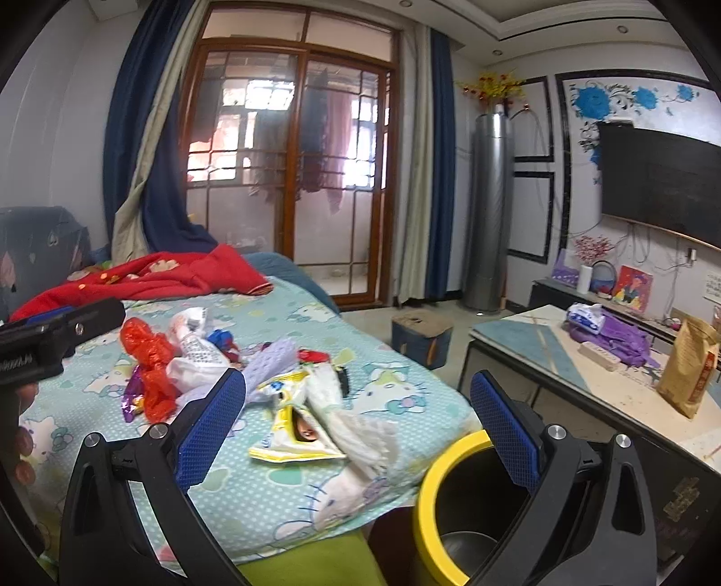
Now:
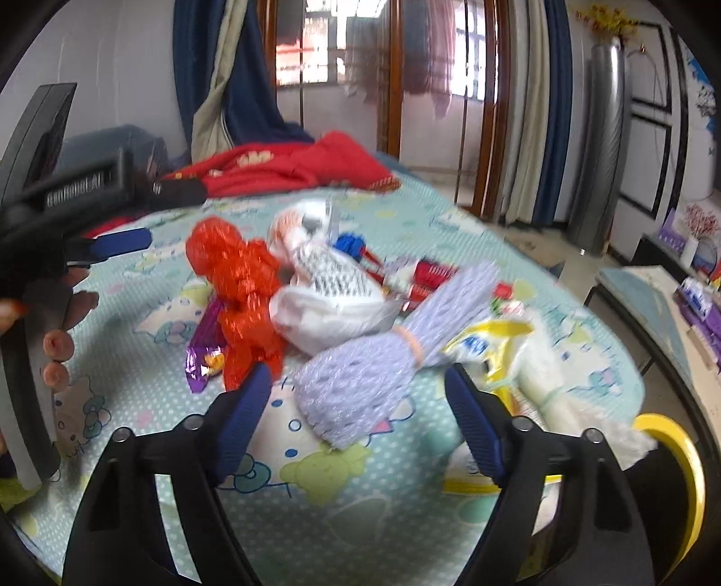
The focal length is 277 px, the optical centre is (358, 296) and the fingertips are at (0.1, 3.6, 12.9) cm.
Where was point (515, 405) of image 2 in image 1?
[295, 414]
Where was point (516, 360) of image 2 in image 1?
[299, 390]
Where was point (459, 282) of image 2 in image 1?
[266, 352]
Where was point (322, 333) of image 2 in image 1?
[193, 383]
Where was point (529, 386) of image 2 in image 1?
[313, 406]
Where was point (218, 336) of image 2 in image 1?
[140, 387]
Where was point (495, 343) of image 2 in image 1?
[288, 384]
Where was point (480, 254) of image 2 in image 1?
[319, 335]
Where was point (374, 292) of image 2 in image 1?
[223, 361]
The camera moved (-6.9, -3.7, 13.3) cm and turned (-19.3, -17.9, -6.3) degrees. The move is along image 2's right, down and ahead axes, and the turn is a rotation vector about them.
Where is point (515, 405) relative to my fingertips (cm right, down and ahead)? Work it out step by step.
Same point in image 1: (295, 414)
Lens distortion: too large to triangulate
Estimated depth ≈ 12.0 cm
Right of the camera ≈ 8.2 cm
Down from the camera ≈ 5.8 cm
Offset = (right, down, depth) − fingertips = (8.2, 5.8, 12.0) − (0.1, 3.6, 12.9) = (8.1, 2.2, -0.9) cm
Would the fingertips close on that exact spot? no
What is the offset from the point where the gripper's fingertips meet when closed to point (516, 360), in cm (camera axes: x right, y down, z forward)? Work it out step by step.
Same point in image 1: (299, 390)
Lens distortion: too large to triangulate
Estimated depth ≈ 13.6 cm
Right of the camera ≈ 9.0 cm
Down from the camera ≈ 3.6 cm
Offset = (right, down, depth) − fingertips = (9.0, 3.6, 13.6) − (0.1, 3.6, 12.9) = (8.9, 0.0, 0.7) cm
Would the fingertips close on that exact spot? no
